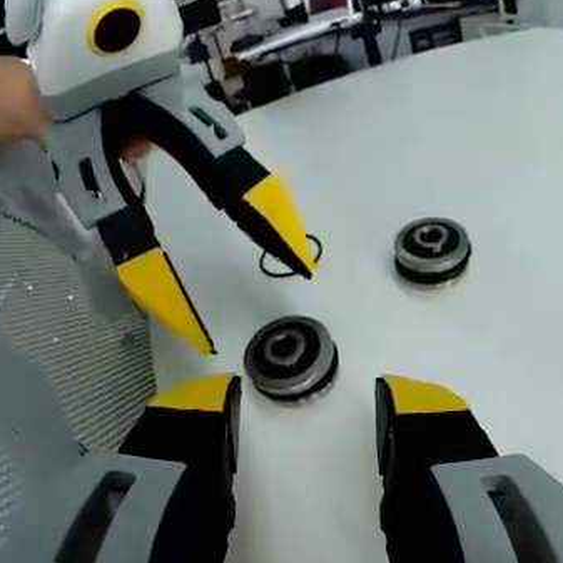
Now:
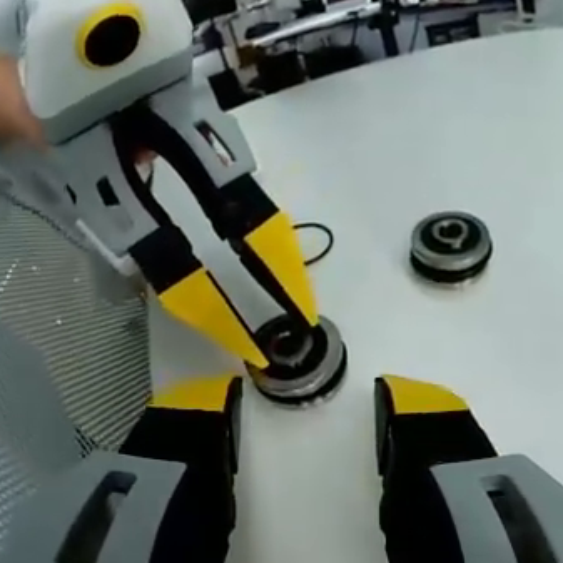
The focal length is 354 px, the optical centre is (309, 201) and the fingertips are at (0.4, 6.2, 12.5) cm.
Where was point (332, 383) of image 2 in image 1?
[325, 381]
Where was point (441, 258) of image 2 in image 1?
[423, 261]
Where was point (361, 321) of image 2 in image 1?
[351, 323]
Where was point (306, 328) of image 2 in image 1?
[299, 330]
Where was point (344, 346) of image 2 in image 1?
[335, 346]
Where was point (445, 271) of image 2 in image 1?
[427, 274]
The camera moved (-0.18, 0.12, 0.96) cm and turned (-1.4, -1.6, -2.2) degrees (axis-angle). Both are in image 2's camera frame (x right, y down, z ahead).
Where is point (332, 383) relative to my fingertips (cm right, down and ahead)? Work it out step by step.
Match in image 1: (325, 381)
Lens distortion: too large to triangulate
Depth by eye: about 12.6 cm
Right of the camera: about 0.9 cm
Down from the camera: about 7.2 cm
Offset = (right, down, depth) - fingertips = (0.9, 7.2, 12.6) - (0.4, 6.2, 12.5) = (0.5, 1.0, 0.1) cm
Between the fingers? yes
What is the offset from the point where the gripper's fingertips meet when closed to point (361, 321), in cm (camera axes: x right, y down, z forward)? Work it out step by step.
Match in image 1: (351, 323)
Lens distortion: small
Corrected for the turn = (351, 323) rotated by (1.4, 1.6, 2.2) degrees = (356, 316)
Parallax in x = 356 - 361 = -5 px, too small to triangulate
Depth by eye: about 15.7 cm
Right of the camera: about 2.4 cm
Down from the camera: about 5.6 cm
Offset = (right, down, depth) - fingertips = (2.4, 5.6, 15.7) - (0.4, 6.2, 12.5) = (2.0, -0.6, 3.2) cm
Between the fingers? no
